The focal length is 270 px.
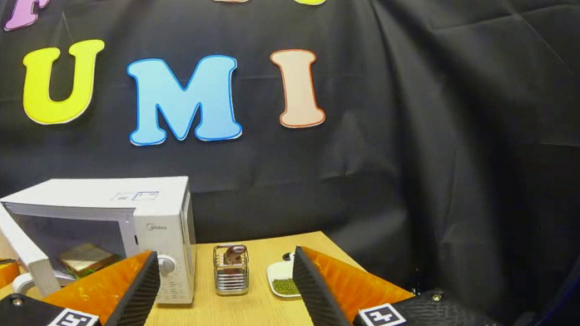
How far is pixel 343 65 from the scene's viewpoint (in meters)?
0.891

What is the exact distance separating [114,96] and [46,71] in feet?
0.967

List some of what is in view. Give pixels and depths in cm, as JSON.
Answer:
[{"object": "metal holder", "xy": [230, 269], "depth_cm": 48.4}, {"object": "microwave", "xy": [138, 204], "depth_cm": 41.0}, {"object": "food", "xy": [86, 259], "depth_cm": 39.4}]

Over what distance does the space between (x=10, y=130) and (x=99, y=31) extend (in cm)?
51.2

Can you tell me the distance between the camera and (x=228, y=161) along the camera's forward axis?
2.607 ft

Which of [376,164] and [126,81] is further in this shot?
[376,164]

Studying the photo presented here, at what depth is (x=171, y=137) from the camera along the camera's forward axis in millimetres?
732

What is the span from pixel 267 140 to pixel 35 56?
887 millimetres

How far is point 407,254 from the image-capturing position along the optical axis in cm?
89.3

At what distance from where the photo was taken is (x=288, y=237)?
0.826 m

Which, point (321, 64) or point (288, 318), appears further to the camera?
point (321, 64)

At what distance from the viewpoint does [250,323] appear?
15.82 inches

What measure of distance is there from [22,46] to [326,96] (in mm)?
1127

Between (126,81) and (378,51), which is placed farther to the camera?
(378,51)

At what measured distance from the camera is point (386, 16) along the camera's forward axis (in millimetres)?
847

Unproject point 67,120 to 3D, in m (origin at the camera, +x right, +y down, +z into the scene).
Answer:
(-0.678, -0.142, 0.605)

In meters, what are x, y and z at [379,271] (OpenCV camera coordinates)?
(0.355, 0.451, 0.885)

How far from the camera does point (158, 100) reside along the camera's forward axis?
70.7 cm
